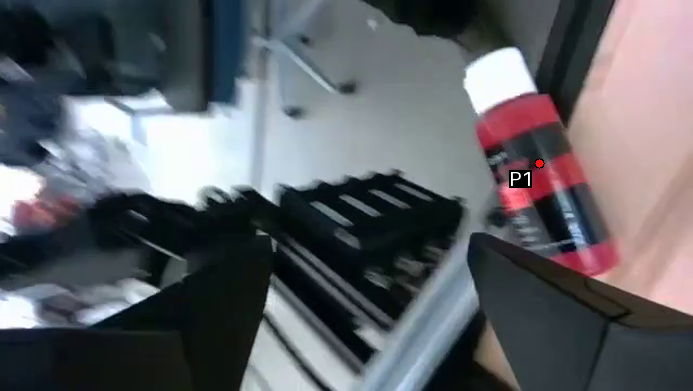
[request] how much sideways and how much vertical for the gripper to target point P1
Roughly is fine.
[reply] 70 millimetres right, 16 millimetres up.
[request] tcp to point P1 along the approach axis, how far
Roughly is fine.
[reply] 45 millimetres.
